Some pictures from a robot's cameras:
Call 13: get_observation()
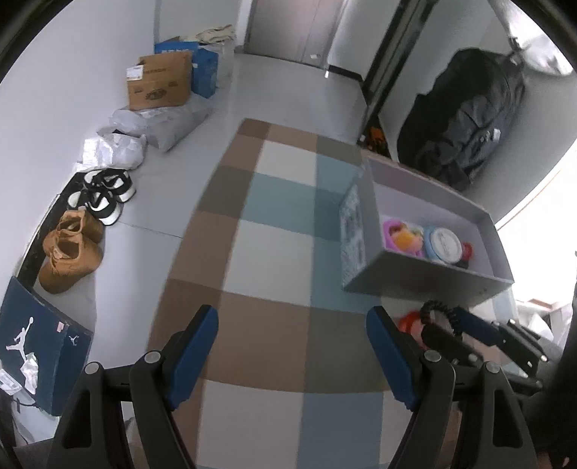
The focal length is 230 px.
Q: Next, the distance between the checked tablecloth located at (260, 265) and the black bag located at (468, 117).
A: About 51.8 centimetres, straight-line.
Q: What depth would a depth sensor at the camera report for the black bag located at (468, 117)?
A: Roughly 33.9 centimetres.
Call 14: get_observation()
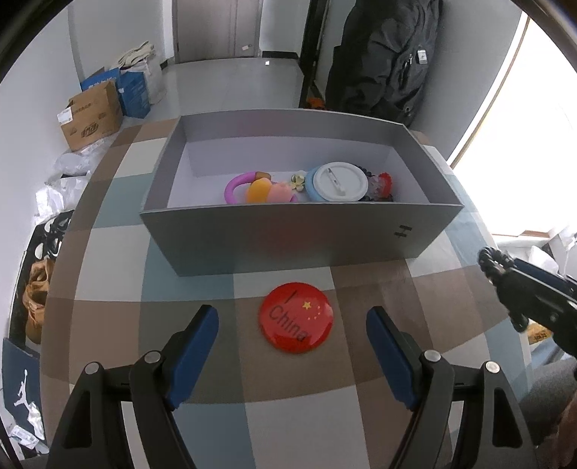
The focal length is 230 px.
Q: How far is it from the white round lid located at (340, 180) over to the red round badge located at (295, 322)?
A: 10.9 centimetres or so.
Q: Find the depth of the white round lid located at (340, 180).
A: 17.2 centimetres, roughly.
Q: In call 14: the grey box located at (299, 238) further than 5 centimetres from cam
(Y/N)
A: Y
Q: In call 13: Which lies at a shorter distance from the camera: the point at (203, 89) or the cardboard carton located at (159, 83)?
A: I'd say the cardboard carton located at (159, 83).
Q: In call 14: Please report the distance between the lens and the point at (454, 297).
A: It's roughly 14.7 centimetres from the lens.
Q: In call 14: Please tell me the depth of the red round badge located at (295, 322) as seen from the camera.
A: Close to 12.2 centimetres.
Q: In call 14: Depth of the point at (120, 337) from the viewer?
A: I'd say 10.6 centimetres.
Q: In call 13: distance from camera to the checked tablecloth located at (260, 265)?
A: It's about 17.2 centimetres away.
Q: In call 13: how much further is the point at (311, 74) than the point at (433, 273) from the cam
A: About 157.8 centimetres further away.
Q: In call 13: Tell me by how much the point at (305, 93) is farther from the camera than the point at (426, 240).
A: Roughly 118.0 centimetres.
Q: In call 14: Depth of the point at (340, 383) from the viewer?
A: Around 11.0 centimetres.
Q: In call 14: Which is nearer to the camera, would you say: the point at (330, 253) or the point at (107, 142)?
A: It looks like the point at (330, 253) is nearer.
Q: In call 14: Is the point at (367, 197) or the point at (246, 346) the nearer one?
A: It looks like the point at (246, 346) is nearer.
